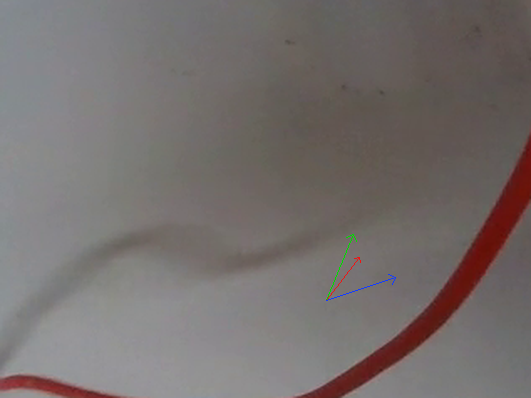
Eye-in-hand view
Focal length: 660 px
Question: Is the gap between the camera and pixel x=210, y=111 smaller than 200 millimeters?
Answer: yes

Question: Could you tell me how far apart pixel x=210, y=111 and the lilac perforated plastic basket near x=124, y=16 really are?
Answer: 38 millimeters

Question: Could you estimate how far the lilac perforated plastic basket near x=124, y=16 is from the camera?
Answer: 179 millimeters

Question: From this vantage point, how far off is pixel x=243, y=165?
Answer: 160 millimeters

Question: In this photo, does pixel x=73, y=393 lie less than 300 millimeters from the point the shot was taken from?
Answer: yes

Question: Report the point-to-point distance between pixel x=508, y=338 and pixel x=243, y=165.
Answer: 71 millimeters

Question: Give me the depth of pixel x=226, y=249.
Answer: 159 millimeters

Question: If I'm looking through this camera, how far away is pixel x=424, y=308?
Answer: 139 millimeters

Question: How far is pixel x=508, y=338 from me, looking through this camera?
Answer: 135 millimeters

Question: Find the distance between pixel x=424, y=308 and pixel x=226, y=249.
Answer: 48 millimeters

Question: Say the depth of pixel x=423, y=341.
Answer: 138 millimeters

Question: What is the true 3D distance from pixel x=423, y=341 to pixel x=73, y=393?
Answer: 91 millimeters

